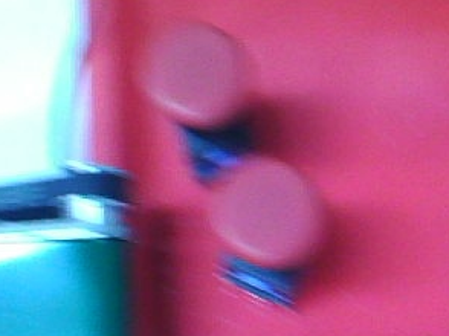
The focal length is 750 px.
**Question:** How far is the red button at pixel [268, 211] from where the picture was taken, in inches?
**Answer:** 10.0 inches

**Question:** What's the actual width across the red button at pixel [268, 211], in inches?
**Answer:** 1.6 inches

